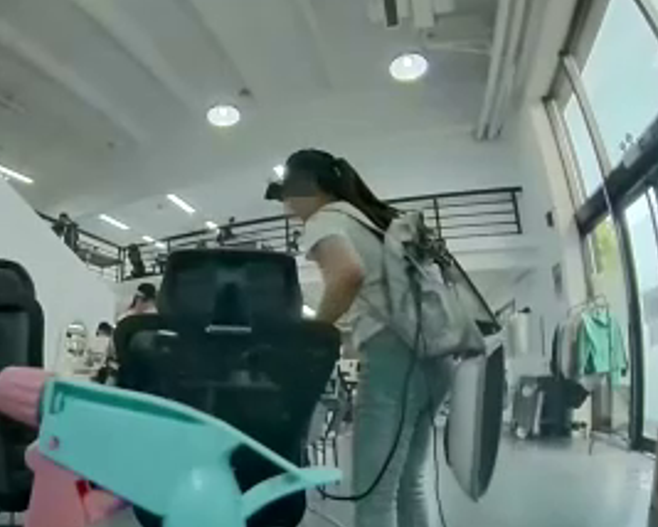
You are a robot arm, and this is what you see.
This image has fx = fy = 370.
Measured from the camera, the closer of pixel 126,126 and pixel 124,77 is pixel 124,77.
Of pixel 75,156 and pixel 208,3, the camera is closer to pixel 208,3.
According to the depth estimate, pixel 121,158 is 6.32 m from the camera.
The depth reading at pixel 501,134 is 6.31 m.
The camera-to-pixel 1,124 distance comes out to 4.59 m.
